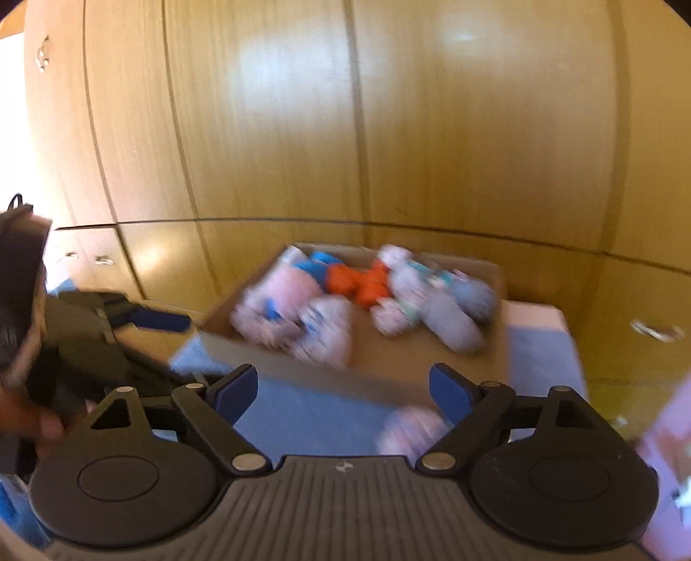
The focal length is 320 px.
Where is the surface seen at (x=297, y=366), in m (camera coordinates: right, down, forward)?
(-0.037, 0.071, 0.289)

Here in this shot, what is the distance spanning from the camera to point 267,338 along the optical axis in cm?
31.5

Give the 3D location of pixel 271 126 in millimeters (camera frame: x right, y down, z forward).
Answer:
(-87, -218, 370)

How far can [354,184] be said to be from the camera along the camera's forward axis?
377mm

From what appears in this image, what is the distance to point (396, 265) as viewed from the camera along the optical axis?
0.387 metres

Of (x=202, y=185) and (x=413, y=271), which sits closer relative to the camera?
(x=413, y=271)

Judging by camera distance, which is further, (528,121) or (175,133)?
(175,133)

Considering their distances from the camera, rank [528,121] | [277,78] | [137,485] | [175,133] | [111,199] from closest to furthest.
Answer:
[137,485] → [528,121] → [277,78] → [175,133] → [111,199]

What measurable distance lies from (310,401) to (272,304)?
0.115 metres

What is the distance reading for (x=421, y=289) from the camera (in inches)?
13.66

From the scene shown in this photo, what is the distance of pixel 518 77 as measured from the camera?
0.764 ft

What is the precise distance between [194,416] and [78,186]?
850 mm

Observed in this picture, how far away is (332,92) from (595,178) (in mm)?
330

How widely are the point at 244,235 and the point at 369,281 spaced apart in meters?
0.230

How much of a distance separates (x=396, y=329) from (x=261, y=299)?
6.08 inches

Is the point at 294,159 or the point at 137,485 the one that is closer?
the point at 137,485

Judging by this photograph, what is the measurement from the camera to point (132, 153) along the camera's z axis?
18.44 inches

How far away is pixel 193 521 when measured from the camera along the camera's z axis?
0.036m

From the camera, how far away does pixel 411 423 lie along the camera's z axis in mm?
225

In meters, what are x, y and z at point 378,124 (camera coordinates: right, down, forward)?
(0.048, -0.194, 0.326)

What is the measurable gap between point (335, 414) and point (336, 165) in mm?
288

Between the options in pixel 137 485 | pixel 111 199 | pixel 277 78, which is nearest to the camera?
pixel 137 485

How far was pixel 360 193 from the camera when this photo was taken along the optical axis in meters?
0.380
